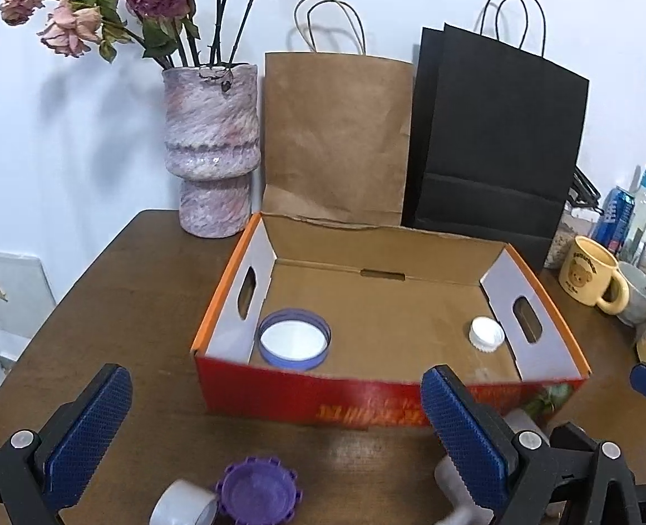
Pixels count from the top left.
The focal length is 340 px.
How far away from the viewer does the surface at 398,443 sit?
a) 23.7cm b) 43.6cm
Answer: a
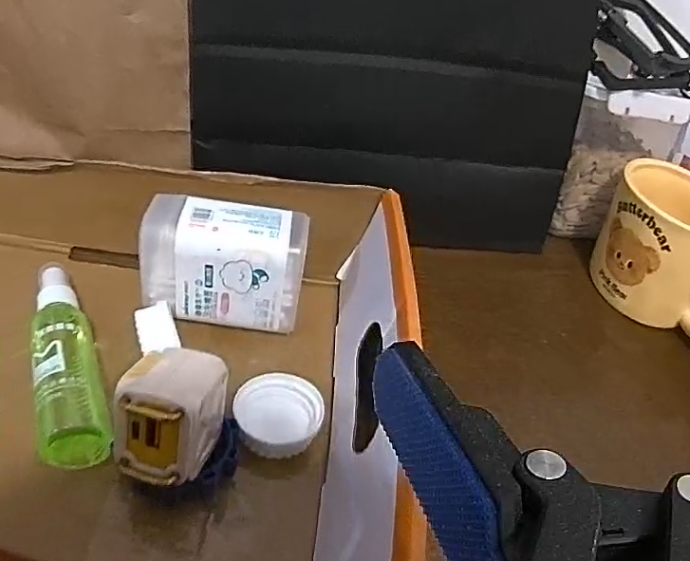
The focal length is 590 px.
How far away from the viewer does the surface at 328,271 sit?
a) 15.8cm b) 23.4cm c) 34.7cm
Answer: c
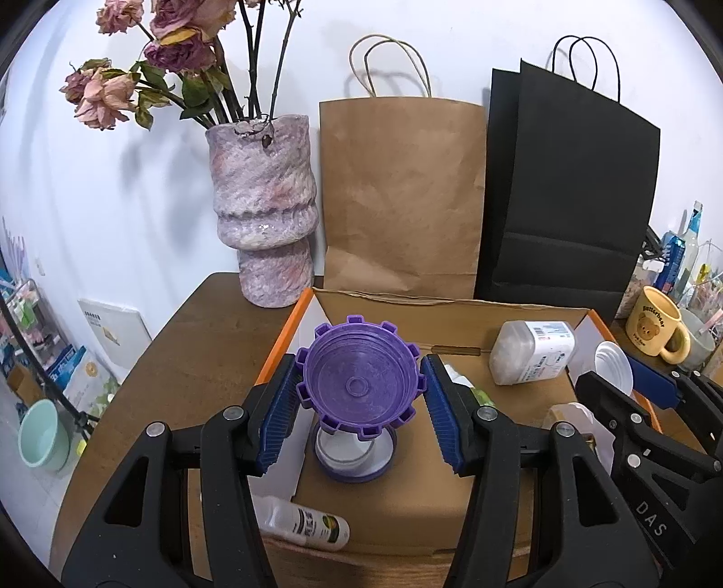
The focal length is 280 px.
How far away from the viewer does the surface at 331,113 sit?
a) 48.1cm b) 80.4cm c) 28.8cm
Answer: c
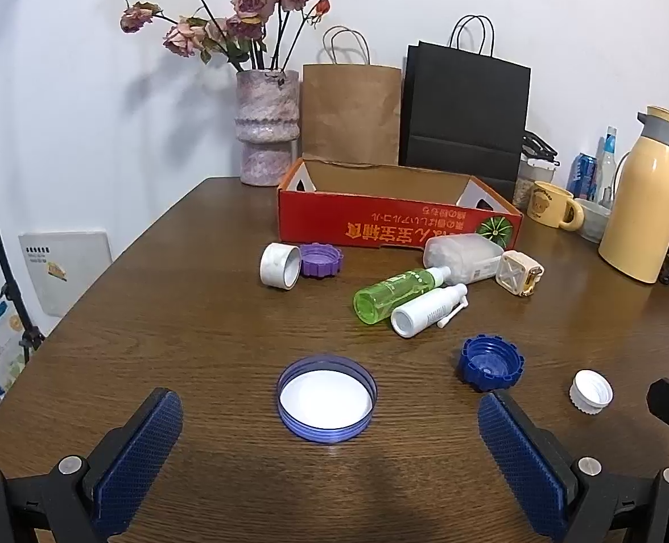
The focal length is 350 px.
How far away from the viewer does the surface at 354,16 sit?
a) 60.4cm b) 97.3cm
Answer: a
